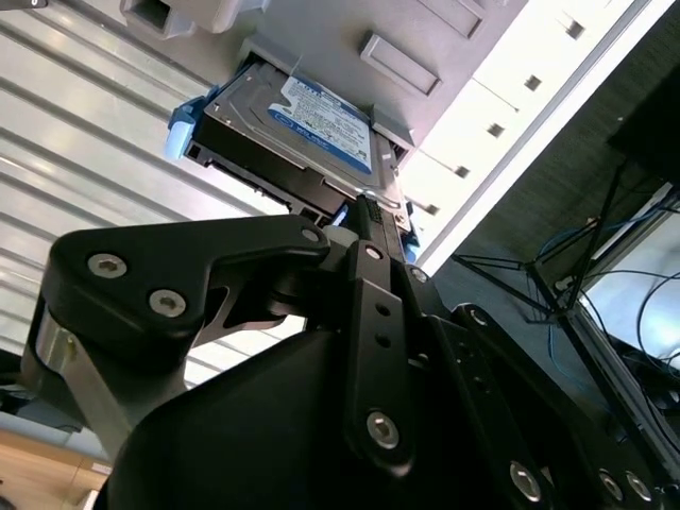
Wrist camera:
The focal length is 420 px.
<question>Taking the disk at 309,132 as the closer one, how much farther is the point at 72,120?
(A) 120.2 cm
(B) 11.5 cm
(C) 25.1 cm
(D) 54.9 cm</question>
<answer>B</answer>
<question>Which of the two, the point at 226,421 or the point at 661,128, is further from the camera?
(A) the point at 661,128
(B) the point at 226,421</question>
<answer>A</answer>
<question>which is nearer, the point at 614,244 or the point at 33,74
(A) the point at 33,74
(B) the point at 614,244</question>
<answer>A</answer>
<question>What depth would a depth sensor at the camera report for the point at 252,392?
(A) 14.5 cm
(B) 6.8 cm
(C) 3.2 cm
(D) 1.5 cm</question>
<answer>B</answer>
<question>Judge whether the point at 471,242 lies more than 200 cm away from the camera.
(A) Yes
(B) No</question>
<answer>B</answer>
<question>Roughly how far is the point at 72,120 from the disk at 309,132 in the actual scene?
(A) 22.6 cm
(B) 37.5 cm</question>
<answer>A</answer>
